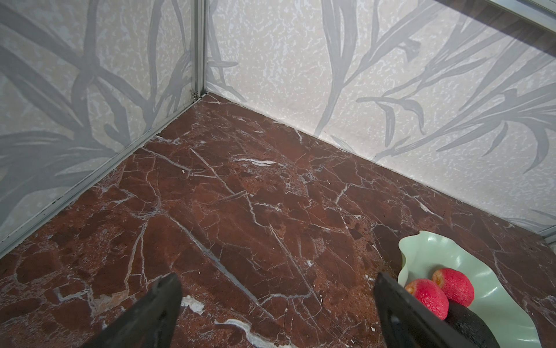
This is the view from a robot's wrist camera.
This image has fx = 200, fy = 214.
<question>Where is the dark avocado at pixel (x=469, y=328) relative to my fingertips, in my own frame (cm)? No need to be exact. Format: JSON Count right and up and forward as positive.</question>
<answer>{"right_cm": 28, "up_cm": -23, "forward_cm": 9}</answer>
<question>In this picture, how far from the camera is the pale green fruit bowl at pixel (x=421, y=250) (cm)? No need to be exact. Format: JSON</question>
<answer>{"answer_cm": 37}</answer>
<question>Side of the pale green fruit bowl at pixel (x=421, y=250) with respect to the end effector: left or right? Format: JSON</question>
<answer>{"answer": "right"}</answer>
